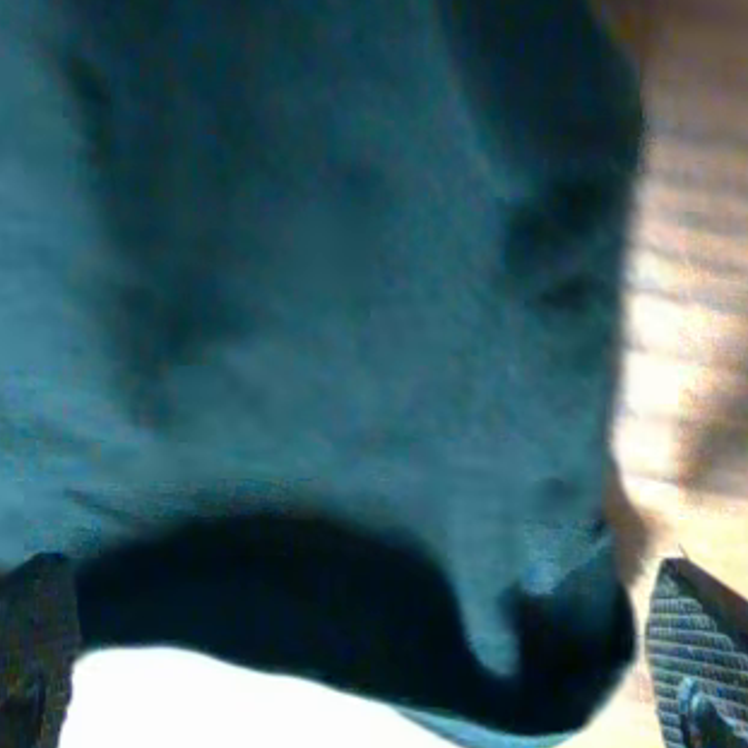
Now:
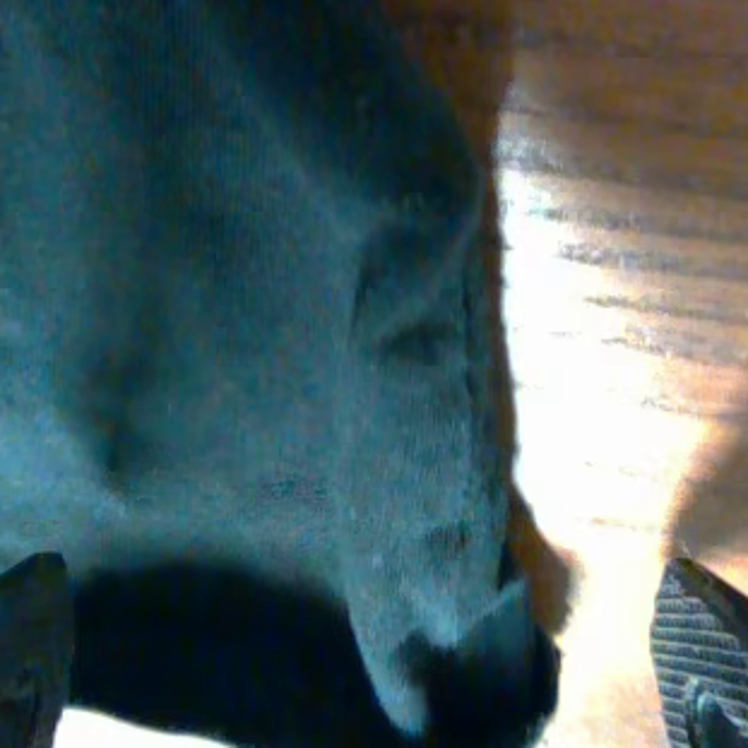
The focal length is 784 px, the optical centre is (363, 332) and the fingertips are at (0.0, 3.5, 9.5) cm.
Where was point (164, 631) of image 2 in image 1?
[254, 574]
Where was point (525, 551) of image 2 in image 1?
[613, 505]
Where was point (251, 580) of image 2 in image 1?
[342, 531]
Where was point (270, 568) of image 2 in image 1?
[363, 519]
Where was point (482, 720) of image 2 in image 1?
[568, 665]
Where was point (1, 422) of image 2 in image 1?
[122, 367]
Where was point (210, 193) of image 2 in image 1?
[357, 145]
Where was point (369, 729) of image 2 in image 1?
[463, 673]
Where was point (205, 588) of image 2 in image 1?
[292, 537]
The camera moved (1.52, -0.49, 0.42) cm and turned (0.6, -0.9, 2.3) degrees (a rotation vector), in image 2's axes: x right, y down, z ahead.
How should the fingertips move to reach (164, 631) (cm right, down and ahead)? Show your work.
Same point in image 1: (254, 574)
Lens distortion: small
With the camera's turn undone = (254, 574) rotated by (-0.6, 0.9, -2.3) degrees = (276, 586)
Disparity in x = 276 - 164 = 112 px
Pixels from centre = 276 - 363 = -87 px
Depth = (focal length × move right - pixels from centre × move ahead) / disparity = (784 × 1.52 - (-87) × 0.42) / 112 = (1191.68 - (-36.54)) / 112 = 1228.22 / 112 = 11.0 cm
Right of the camera = (x - centre x) × depth / focal length = (164 - 363) × 11.0 / 784 = -2.8 cm
Down from the camera = (y - centre y) × depth / focal length = (631 - 332) × 11.0 / 784 = 4.2 cm
From the fingertips = (right, down, depth) - fingertips = (-2.8, 4.2, 11.0) - (0.0, 3.5, 9.5) = (-2.8, 0.7, 1.5) cm
Is that point where the fingertips would close? maybe
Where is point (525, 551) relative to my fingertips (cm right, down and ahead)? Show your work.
Same point in image 1: (613, 505)
Lens distortion: small
With the camera's turn undone = (613, 505) rotated by (-0.6, 0.9, -2.3) degrees = (634, 504)
Disparity in x = 634 - 525 = 109 px
Pixels from centre = 634 - 363 = 271 px
Depth = (focal length × move right - pixels from centre × move ahead) / disparity = (784 × 1.52 - 271 × 0.42) / 109 = (1191.68 - 113.82) / 109 = 1077.86 / 109 = 9.9 cm
Right of the camera = (x - centre x) × depth / focal length = (525 - 363) × 9.9 / 784 = 2.0 cm
Down from the camera = (y - centre y) × depth / focal length = (551 - 332) × 9.9 / 784 = 2.8 cm
From the fingertips = (right, down, depth) - fingertips = (2.0, 2.8, 9.9) - (0.0, 3.5, 9.5) = (2.0, -0.7, 0.4) cm
Is that point where the fingertips would close? maybe
